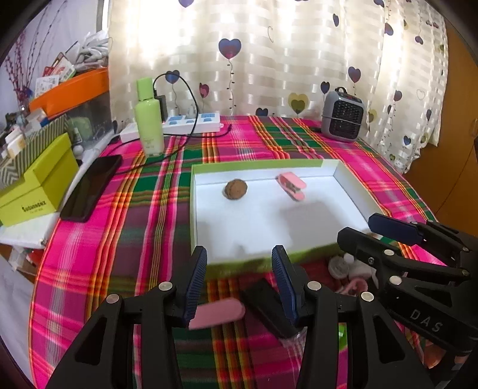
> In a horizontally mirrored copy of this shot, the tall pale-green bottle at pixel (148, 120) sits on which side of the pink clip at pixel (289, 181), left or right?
right
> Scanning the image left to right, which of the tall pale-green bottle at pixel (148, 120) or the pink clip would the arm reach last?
the pink clip
